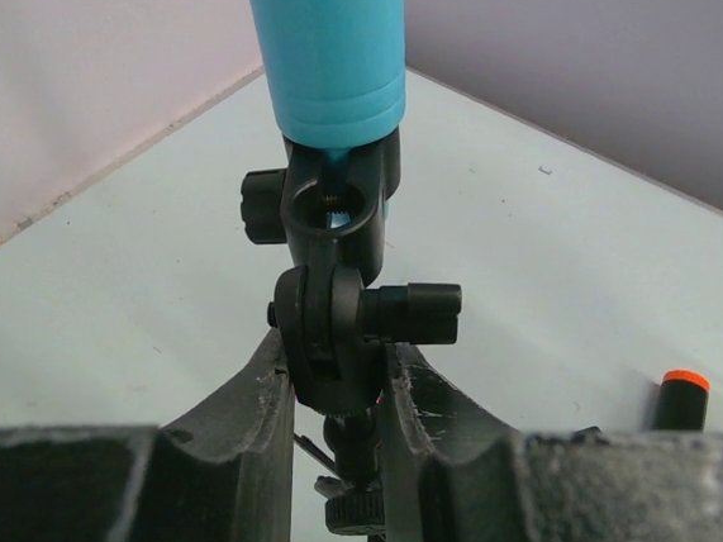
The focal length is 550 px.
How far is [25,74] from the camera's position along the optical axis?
534mm

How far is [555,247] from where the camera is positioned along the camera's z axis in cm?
54.5

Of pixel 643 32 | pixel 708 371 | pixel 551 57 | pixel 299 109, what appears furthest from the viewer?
pixel 551 57

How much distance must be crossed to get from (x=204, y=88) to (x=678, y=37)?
0.549 meters

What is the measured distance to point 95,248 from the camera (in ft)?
1.864

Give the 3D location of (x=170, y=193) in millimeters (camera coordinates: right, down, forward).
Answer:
(-217, -88, 611)

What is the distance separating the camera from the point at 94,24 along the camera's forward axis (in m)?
0.560

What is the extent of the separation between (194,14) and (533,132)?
0.430m

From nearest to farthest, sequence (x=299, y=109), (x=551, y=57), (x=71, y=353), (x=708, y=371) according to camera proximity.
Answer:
(x=299, y=109) < (x=708, y=371) < (x=71, y=353) < (x=551, y=57)

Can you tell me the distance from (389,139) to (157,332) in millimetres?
431

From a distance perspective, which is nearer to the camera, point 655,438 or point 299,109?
point 655,438

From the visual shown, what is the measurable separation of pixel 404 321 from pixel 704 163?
61.4 cm

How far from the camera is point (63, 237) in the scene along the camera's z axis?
0.579 meters

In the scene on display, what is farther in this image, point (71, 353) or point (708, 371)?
point (71, 353)

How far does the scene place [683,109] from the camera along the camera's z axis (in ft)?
1.891

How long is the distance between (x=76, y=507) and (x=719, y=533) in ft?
0.123

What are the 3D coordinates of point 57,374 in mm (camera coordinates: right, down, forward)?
(-274, 93, 482)

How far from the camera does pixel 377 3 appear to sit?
11.1 cm

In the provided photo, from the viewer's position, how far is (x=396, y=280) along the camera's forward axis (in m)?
0.529

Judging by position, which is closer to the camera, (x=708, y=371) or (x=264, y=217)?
(x=264, y=217)

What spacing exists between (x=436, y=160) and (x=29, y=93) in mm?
437

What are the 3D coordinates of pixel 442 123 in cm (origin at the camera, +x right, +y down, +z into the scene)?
(9.8, -17.9, 66.2)

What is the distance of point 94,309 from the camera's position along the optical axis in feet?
1.711
